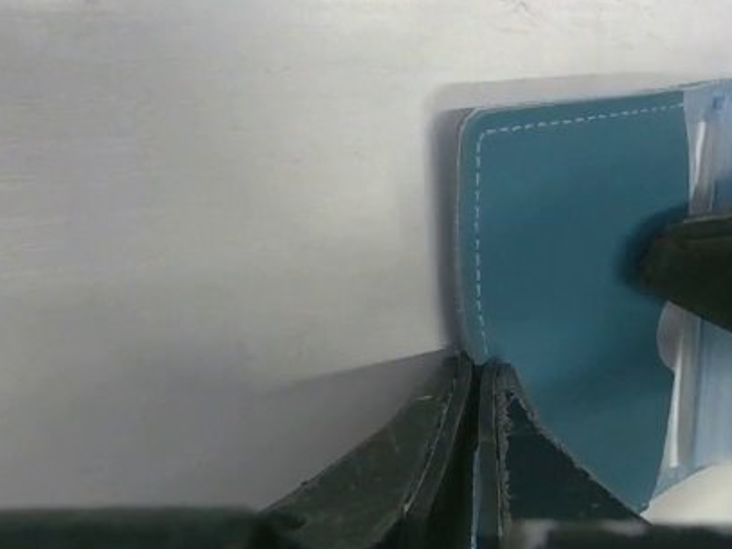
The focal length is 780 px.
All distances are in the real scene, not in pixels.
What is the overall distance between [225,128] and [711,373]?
0.449 ft

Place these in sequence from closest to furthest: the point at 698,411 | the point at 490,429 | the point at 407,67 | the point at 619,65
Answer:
1. the point at 490,429
2. the point at 407,67
3. the point at 619,65
4. the point at 698,411

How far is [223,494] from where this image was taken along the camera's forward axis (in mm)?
132

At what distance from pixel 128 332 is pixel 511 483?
0.06 meters

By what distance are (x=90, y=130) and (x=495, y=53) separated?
6.9 cm

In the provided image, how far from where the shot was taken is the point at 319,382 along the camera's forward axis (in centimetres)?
13.7

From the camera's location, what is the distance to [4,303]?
0.11 meters

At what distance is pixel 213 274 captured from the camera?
0.12 m

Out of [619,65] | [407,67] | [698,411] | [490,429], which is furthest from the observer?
[698,411]

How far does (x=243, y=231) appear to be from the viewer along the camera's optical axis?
0.407 feet

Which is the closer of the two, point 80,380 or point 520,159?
point 80,380

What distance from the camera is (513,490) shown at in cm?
8.3

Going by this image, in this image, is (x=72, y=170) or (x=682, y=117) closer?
(x=72, y=170)

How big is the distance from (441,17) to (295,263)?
48mm

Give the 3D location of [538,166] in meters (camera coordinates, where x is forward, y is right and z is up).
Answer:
(0.144, 0.032, 0.020)

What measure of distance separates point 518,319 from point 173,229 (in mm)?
67

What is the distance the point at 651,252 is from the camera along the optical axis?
15.3 centimetres

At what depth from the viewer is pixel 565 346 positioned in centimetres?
15.8

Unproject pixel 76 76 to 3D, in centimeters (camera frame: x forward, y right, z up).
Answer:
(10.9, -3.6, 2.5)

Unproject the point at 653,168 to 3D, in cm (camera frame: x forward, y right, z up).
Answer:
(16.0, 6.1, 2.3)

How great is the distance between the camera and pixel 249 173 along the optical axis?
12.3 centimetres

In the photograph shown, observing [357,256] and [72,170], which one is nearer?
[72,170]

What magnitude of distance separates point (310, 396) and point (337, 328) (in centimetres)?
1.2
